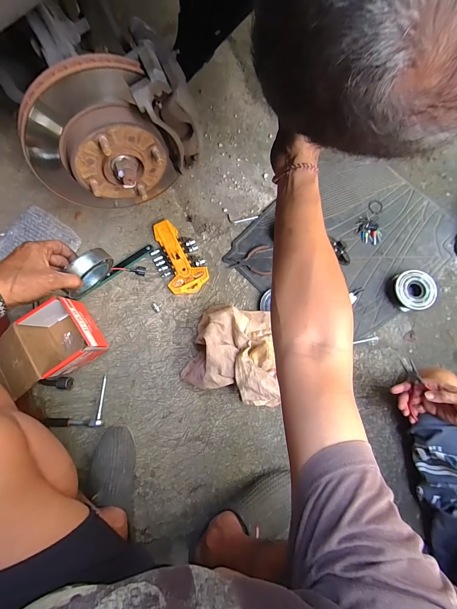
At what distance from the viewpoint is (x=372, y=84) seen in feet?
0.461

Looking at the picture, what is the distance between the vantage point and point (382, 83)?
0.139 m

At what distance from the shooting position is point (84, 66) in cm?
32.0

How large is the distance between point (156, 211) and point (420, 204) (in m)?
0.782

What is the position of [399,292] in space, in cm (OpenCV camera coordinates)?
(44.9, -3.2, 69.3)

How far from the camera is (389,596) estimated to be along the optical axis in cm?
16.1

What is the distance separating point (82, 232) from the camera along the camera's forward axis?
0.754 meters

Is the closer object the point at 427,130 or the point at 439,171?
the point at 427,130

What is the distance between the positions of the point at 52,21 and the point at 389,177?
2.798 feet

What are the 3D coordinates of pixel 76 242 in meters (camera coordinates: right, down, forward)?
(-0.405, -0.166, 0.707)

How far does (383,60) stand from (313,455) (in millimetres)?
268

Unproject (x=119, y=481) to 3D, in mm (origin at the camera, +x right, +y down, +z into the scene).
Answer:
(-231, 377, 562)

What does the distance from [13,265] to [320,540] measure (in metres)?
0.434

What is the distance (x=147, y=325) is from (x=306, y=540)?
58.6 cm

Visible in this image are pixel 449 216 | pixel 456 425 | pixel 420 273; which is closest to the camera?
pixel 456 425

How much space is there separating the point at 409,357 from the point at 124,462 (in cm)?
74.9

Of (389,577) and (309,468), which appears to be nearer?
(389,577)

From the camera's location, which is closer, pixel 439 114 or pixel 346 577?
pixel 439 114

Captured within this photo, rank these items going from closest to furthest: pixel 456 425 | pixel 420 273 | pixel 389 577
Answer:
pixel 389 577, pixel 456 425, pixel 420 273

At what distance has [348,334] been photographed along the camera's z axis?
302mm

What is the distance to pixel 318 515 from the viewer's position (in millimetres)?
203

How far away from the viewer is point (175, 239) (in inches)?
28.94

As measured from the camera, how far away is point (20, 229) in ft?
2.438
